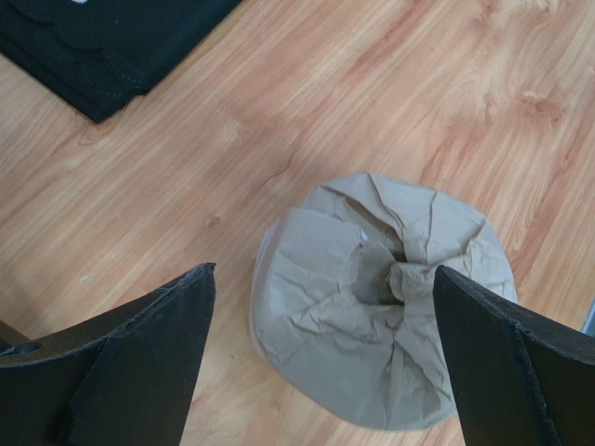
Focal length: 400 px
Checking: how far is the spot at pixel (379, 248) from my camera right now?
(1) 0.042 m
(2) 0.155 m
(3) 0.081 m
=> 2
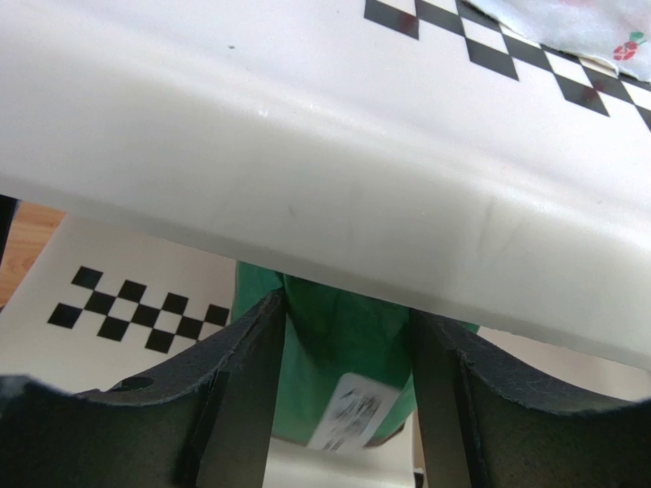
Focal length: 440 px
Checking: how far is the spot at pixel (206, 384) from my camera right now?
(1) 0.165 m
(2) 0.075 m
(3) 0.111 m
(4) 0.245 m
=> 2
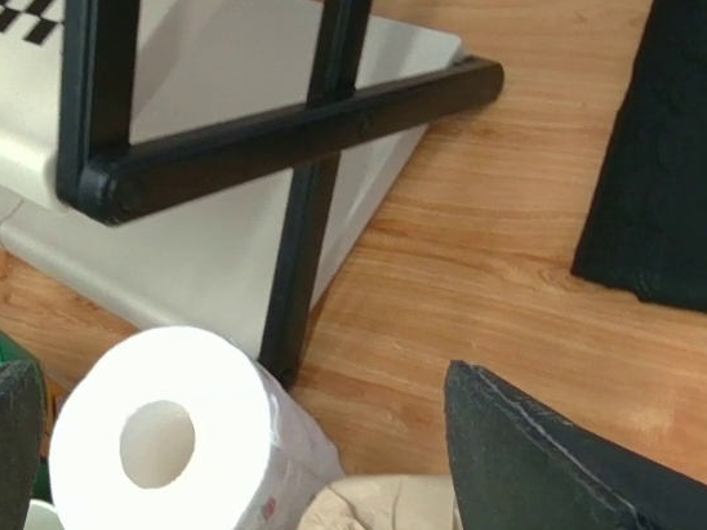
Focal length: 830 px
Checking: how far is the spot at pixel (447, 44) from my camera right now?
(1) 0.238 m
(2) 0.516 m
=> 2
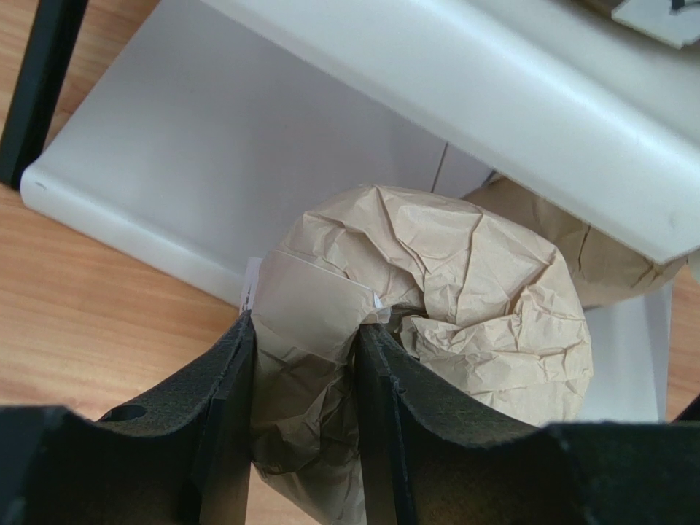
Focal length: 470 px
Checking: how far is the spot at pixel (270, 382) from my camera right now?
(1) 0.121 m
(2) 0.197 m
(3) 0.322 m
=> 1
